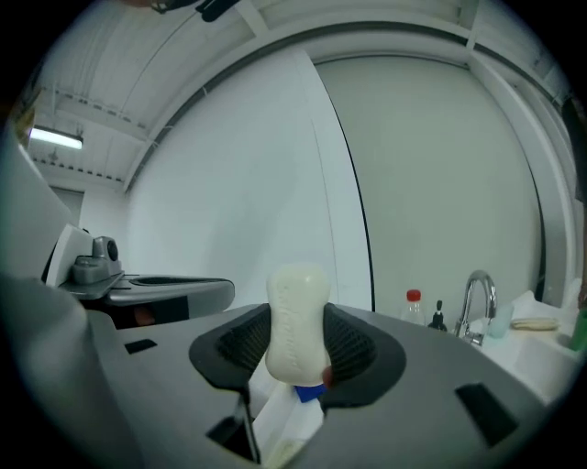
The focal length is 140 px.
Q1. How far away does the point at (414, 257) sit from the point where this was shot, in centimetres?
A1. 48.8 cm

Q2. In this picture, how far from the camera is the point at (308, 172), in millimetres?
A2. 448 mm

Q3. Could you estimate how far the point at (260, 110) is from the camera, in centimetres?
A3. 56.4 cm

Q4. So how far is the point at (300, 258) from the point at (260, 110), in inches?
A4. 29.9 in

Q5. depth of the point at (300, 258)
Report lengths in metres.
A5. 0.435 m

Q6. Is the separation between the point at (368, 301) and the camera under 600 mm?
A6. yes

